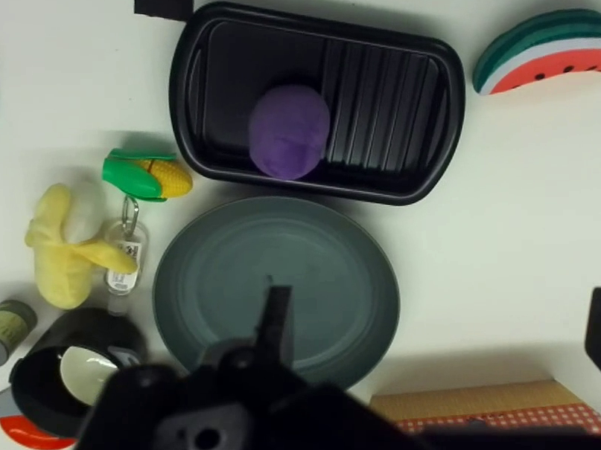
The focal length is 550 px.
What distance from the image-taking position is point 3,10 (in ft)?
1.598

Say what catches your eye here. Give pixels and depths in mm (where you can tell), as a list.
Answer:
- black pot [95, 329]: 562 mm
- desk [510, 219]: 542 mm
- purple plush [290, 133]: 455 mm
- basket [479, 403]: 590 mm
- clear labelled bottle [123, 283]

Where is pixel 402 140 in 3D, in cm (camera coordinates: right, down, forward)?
(9.5, -7.9, 50.5)

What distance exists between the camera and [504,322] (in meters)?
0.593

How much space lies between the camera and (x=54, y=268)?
512mm

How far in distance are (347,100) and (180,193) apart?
6.96 inches

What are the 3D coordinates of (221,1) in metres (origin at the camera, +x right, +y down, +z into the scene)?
(-0.066, -0.191, 0.473)

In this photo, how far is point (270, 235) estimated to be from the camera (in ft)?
1.841

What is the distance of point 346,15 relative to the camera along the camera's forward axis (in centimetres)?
47.0

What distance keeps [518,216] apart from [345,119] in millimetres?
203

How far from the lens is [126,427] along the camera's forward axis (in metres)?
0.096

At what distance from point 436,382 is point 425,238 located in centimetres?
19.2

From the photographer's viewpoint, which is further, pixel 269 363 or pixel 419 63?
pixel 419 63

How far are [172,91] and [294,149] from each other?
121 millimetres

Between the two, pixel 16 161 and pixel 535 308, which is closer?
pixel 16 161

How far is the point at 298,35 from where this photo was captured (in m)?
0.471

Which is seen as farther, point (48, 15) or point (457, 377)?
point (457, 377)

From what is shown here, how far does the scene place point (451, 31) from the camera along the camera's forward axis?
0.469 metres
